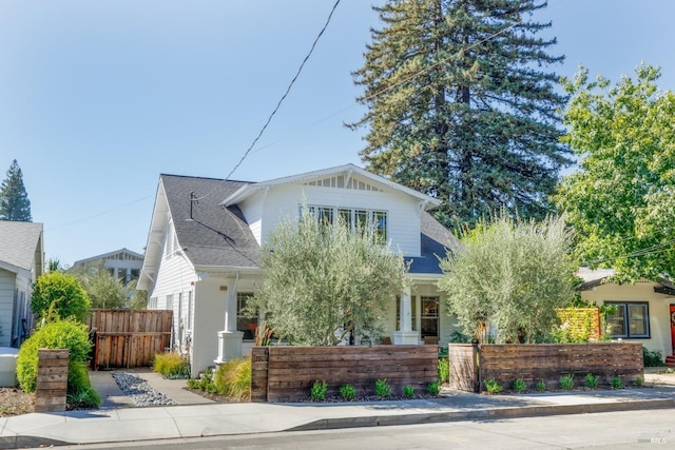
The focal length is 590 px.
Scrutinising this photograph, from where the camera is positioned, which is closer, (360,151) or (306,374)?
(306,374)

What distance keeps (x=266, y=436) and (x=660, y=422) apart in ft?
22.2

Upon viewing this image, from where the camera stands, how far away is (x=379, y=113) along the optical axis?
3494 centimetres

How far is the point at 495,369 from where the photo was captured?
13.2 m

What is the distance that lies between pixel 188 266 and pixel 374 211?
6032 mm

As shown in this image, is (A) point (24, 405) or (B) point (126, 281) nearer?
(A) point (24, 405)

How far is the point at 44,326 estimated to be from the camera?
12.4 m

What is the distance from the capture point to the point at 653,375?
17.6 m

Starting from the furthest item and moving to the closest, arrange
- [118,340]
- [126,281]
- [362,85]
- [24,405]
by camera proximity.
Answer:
[126,281], [362,85], [118,340], [24,405]

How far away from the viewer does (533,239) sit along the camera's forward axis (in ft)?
45.6

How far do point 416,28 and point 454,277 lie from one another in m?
22.8

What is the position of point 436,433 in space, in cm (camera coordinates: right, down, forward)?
(152, 321, 906)

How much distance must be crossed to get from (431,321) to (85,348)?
11.6 m

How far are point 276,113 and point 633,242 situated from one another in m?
12.0

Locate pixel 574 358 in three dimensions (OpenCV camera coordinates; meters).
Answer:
(5.60, 3.17, 13.96)

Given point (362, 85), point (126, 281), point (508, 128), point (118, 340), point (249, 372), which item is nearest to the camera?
point (249, 372)

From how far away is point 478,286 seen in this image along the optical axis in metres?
14.1

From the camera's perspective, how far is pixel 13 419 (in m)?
9.19

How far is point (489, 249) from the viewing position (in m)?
14.0

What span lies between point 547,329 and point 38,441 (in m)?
10.9

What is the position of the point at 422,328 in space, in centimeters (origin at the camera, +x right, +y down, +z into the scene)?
(281, 342, 1950)

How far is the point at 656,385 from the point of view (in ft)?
49.7

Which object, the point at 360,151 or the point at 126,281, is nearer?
the point at 360,151
